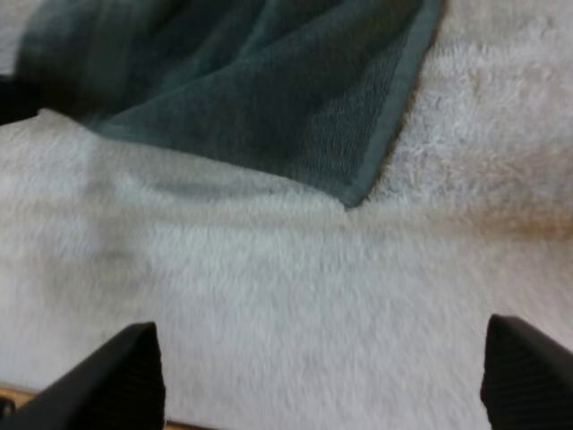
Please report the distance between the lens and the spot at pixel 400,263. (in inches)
~11.7 in
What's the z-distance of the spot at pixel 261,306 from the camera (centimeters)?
~34.2 cm
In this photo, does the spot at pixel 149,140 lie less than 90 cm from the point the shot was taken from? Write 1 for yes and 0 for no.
1
